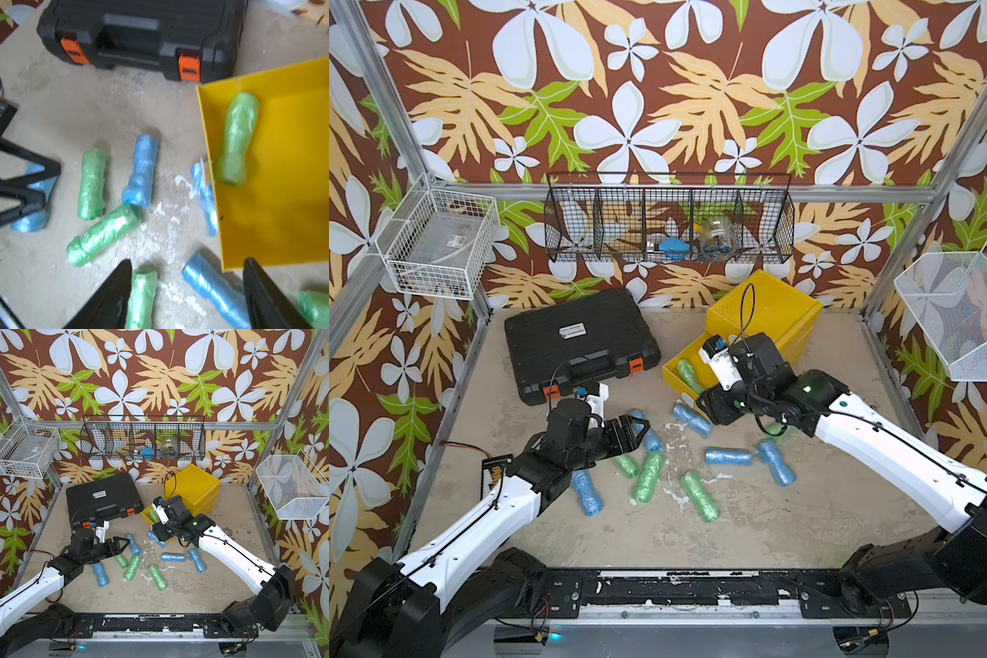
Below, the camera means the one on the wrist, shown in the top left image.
From the wrist cam's point of view, where is the hard black case at (141, 29) relative to the gripper's aim, horizontally and vertically? Use a full sentence.
The horizontal and vertical correction to target the hard black case at (141, 29) is 8.3 cm to the left and 14.0 cm up.

how far forward must the claw go to be level with the hard black case at (141, 29)
Use a full sentence.
Along where the gripper points, the separation between its tips and the hard black case at (141, 29) is 32.0 cm.

Does the yellow drawer at (310, 198) lie left or right of the jaws? Use a full sentence.
Aligning the TCP with the yellow drawer at (310, 198) requires a shift to the right.

From the fingertips, how far forward (along the gripper axis) is the yellow drawer at (310, 198)? Use a full sentence.
The approach depth from the fingertips to the yellow drawer at (310, 198) is about 12.1 cm.

